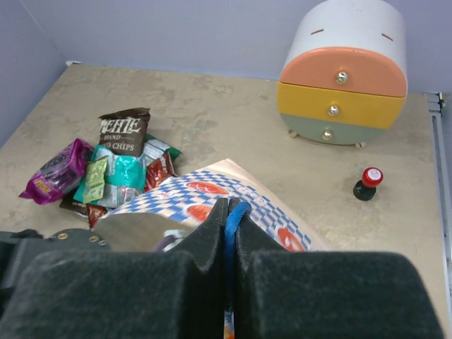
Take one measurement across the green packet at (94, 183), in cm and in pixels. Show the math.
True size ≈ 9.0 cm
Endpoints: (92, 200), (98, 159)
Apparent size = √((98 - 92)² + (200 - 159)²) = 41 px
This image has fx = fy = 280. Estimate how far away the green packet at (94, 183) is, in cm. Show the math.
Distance from the camera = focal length · true size / apparent size = 280 · 9.0 / 41 = 61.5 cm
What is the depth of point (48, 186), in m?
0.562
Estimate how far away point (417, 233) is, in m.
0.519
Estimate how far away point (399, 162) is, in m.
0.600
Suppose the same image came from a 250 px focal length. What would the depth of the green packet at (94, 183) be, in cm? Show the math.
Distance from the camera = focal length · true size / apparent size = 250 · 9.0 / 41 = 54.9 cm
